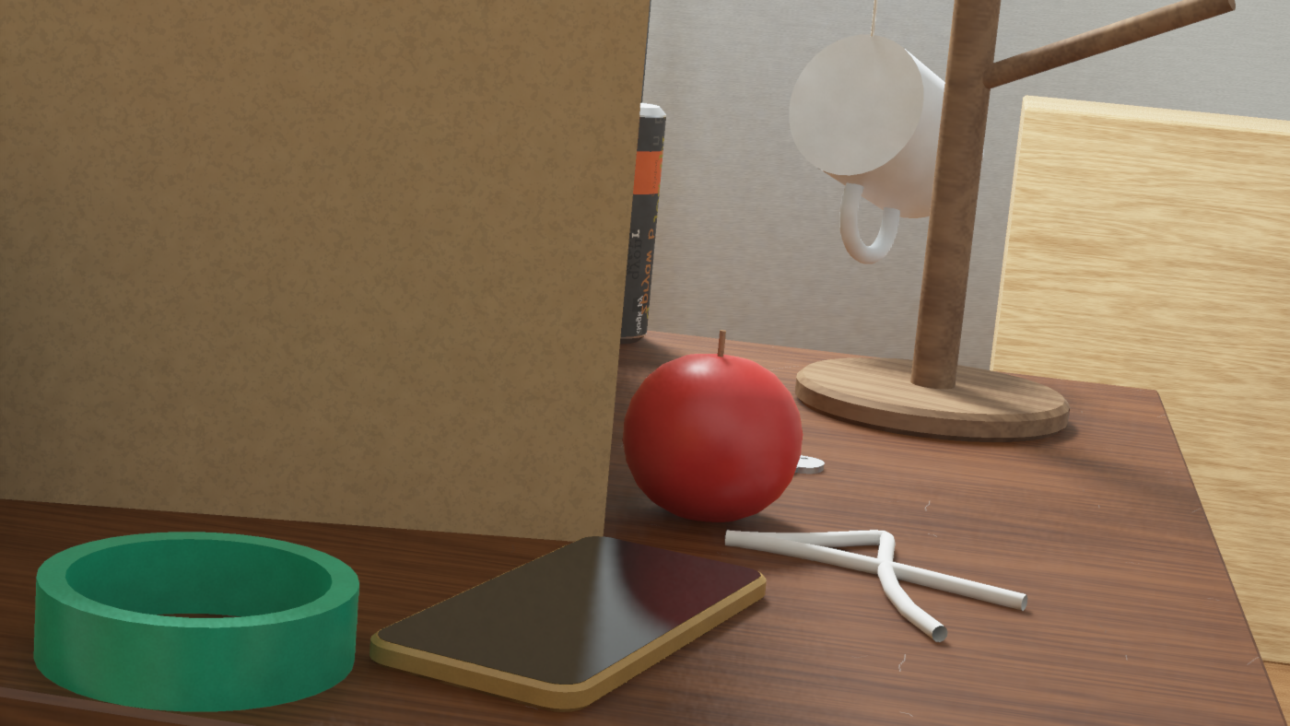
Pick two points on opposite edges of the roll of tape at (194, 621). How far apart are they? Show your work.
Actual size ≈ 8.9 cm
Edge pixels: (35, 616), (356, 627)
Size in the image = √((356 - 35)² + (627 - 616)²) = 321 px
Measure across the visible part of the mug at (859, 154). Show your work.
Actual size ≈ 12.0 cm
Edge pixels: (848, 254), (873, 35)
Size in the image = √((873 - 848)² + (254 - 35)²) = 220 px
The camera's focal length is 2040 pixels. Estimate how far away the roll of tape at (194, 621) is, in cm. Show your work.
Distance from the camera = focal length × actual size / size in the image = 2040 × 8.9 / 321 = 56.6 cm
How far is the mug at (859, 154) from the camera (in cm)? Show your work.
Distance from the camera = focal length × actual size / size in the image = 2040 × 12.0 / 220 = 111.3 cm
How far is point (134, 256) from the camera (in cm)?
72.6
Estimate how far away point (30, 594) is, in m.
0.639
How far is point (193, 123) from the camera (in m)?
0.718
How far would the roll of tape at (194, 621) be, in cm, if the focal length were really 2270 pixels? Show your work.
Distance from the camera = focal length × actual size / size in the image = 2270 × 8.9 / 321 = 62.9 cm
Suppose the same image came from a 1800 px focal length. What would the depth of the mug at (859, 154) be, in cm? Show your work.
Distance from the camera = focal length × actual size / size in the image = 1800 × 12.0 / 220 = 98.2 cm
